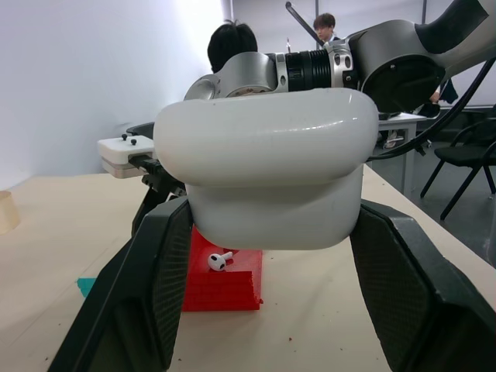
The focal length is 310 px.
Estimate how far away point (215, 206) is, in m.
0.09
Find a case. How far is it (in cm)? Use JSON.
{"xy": [263, 171], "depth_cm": 7.3}
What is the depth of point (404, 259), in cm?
6.5
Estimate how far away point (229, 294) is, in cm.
26.7
